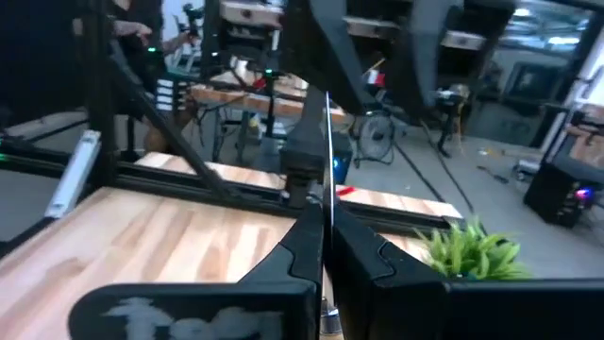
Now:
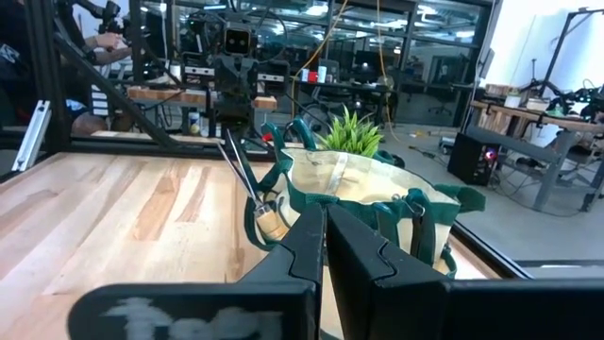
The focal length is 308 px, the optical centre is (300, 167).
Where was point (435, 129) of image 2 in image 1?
[510, 148]
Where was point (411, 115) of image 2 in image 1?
[482, 127]
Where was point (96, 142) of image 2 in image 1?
[143, 177]
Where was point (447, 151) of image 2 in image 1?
[524, 178]
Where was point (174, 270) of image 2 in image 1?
out of view
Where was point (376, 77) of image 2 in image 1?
[449, 84]
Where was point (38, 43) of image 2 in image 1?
[91, 68]
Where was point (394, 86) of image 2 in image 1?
[470, 96]
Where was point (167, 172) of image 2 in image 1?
[217, 234]
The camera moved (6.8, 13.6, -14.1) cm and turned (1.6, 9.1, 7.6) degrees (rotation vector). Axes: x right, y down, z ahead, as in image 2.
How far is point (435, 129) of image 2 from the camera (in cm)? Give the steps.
Same point in image 1: (510, 148)
Lens distortion: small
Corrected for the turn = (510, 148) rotated by (-1.6, -9.1, -7.6) degrees = (441, 136)
Disparity in y = 136 − 129 = 7 px, too small to triangulate
Estimated depth ≈ 521.6 cm
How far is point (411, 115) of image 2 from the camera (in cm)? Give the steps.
Same point in image 1: (482, 127)
Lens distortion: small
Corrected for the turn = (482, 127) rotated by (-1.6, -9.1, -7.6) degrees = (415, 120)
Disparity in y = 120 − 115 = 5 px, too small to triangulate
Estimated depth ≈ 507.4 cm
